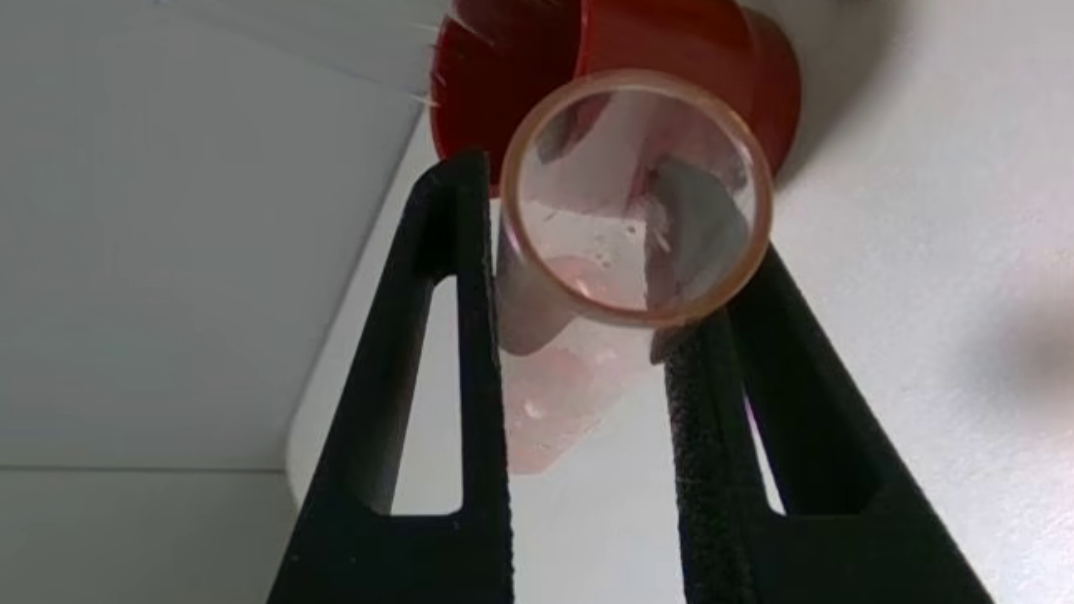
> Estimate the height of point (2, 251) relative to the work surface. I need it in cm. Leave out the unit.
17.7
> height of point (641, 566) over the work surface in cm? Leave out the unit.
0.0
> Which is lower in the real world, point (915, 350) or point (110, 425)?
point (915, 350)
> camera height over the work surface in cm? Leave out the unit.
25.5
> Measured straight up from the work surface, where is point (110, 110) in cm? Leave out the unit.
14.7
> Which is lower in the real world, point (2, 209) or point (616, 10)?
point (616, 10)
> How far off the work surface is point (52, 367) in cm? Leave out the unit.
14.0
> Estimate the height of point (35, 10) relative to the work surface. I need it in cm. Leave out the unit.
18.7
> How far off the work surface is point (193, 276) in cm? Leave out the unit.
8.4
